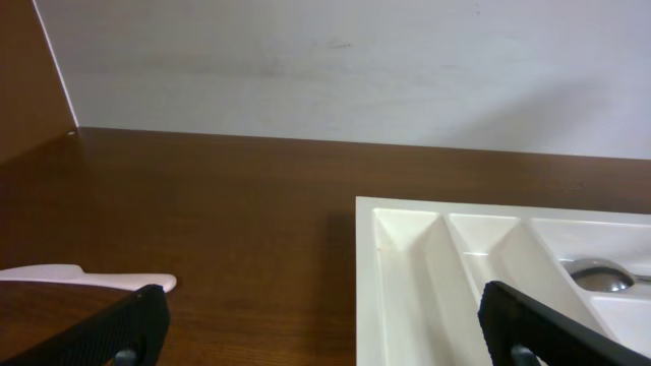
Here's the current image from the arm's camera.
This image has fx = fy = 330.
The white plastic utensil at x=59, y=273 sits 34.9 cm from the gripper's fingertips.
